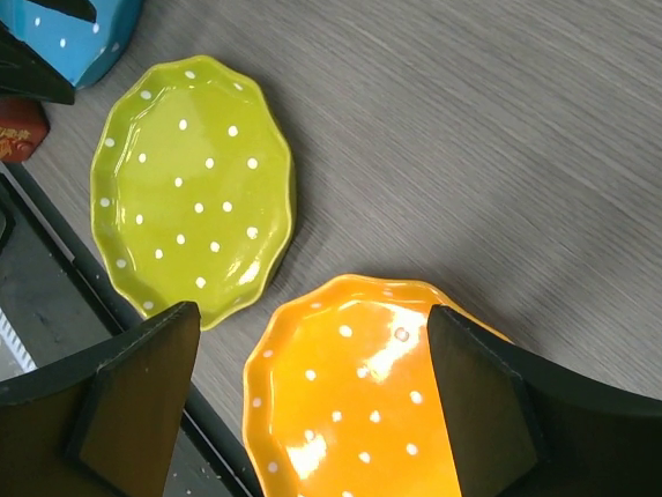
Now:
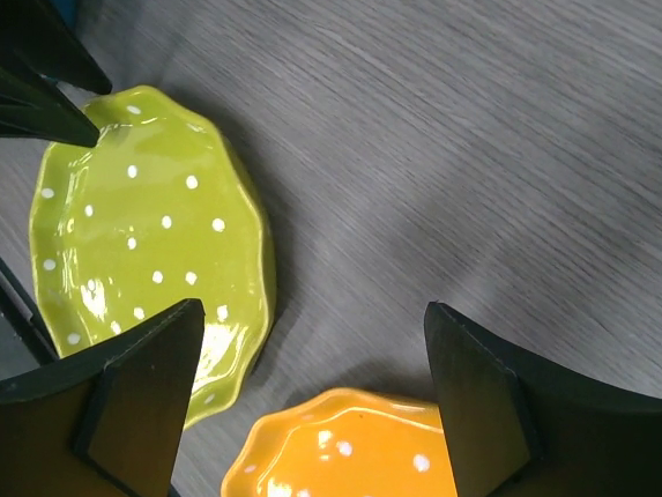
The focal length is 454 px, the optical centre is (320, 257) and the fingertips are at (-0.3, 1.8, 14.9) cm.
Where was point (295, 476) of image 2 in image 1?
[303, 357]
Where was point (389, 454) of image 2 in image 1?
[380, 332]
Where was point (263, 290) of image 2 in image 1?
[288, 210]
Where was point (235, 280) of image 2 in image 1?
[264, 205]
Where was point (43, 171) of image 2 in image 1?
[108, 124]
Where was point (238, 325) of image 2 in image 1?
[264, 242]
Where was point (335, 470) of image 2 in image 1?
[337, 351]
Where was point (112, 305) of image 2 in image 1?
[157, 234]
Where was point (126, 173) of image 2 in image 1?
[177, 126]
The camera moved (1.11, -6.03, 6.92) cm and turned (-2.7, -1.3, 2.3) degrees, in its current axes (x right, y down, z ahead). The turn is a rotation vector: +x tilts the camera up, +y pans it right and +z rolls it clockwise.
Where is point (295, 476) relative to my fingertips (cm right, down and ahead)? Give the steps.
Same point in image 1: (303, 357)
Lens distortion: small
Corrected for the turn = (303, 357) rotated by (2.7, 1.3, -2.3) degrees = (317, 335)
Disparity in y = 335 - 476 = -141 px
Pixels from centre = 335 - 257 = 78 px
Depth = (focal length × move down - pixels from centre × move ahead) / disparity = (454 × (-6.03) - 78 × 6.92) / (-141) = (-2737.62 - 539.76) / (-141) = -3277.38 / (-141) = 23.2 cm
Right of the camera ≈ -1.3 cm
Down from the camera ≈ 11.4 cm
Offset = (right, down, depth) - fingertips = (-1.3, 11.4, 23.2) - (-0.3, 1.8, 14.9) = (-1.0, 9.6, 8.3) cm
Between the fingers? no
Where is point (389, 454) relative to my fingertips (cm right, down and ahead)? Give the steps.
Same point in image 1: (380, 332)
Lens distortion: small
Corrected for the turn = (380, 332) rotated by (2.7, 1.3, -2.3) degrees = (393, 308)
Disparity in y = 308 - 454 = -146 px
Pixels from centre = 308 - 257 = 51 px
Depth = (focal length × move down - pixels from centre × move ahead) / disparity = (454 × (-6.03) - 51 × 6.92) / (-146) = (-2737.62 - 352.92) / (-146) = -3090.54 / (-146) = 21.2 cm
Right of the camera = (x - centre x) × depth / focal length = (389 - 320) × 21.2 / 454 = 3.2 cm
Down from the camera = (y - centre y) × depth / focal length = (454 - 257) × 21.2 / 454 = 9.2 cm
Offset = (right, down, depth) - fingertips = (3.2, 9.2, 21.2) - (-0.3, 1.8, 14.9) = (3.5, 7.4, 6.3) cm
Between the fingers? no
